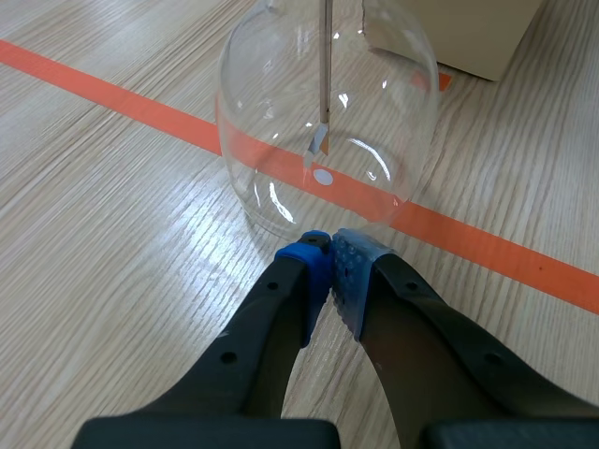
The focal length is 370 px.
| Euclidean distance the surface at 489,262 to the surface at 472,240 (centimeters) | 1.3 |
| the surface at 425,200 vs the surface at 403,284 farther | surface at 425,200 |
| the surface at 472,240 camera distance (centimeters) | 18.3 |
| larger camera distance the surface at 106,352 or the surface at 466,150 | surface at 466,150 |
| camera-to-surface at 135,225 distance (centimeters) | 19.3 |
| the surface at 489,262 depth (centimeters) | 17.7 |
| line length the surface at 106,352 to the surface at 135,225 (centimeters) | 6.5 |
